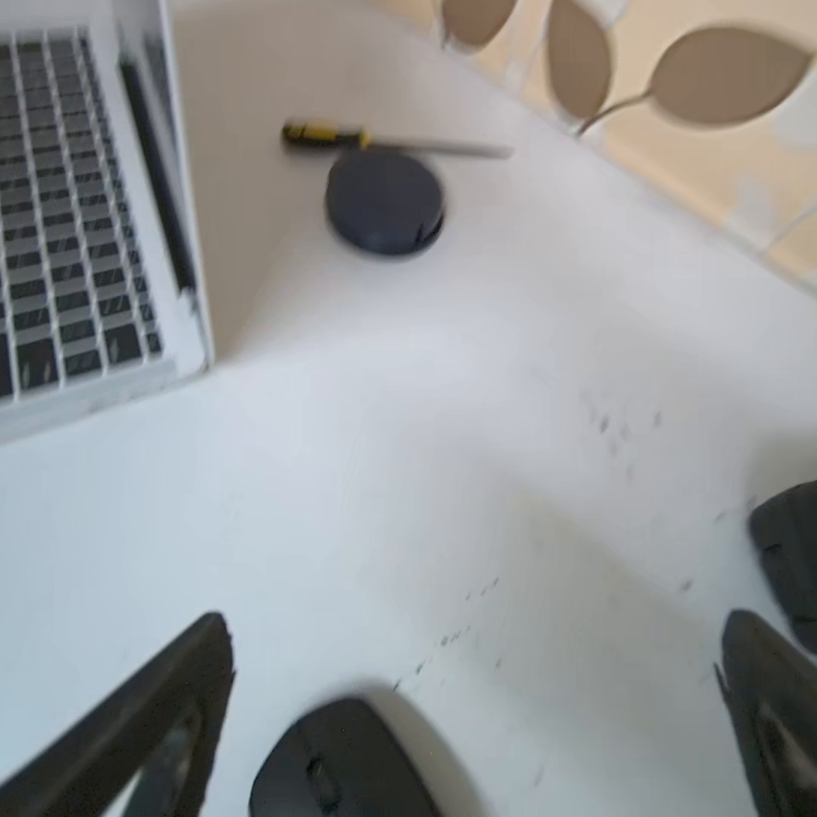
How far are you from the black mouse at pixel <355, 758>? Measure from the fingertips. Roughly is fine.
16 cm
